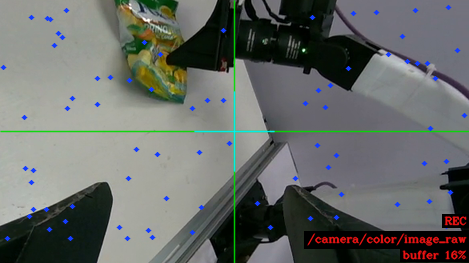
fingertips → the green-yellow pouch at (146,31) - 35 cm
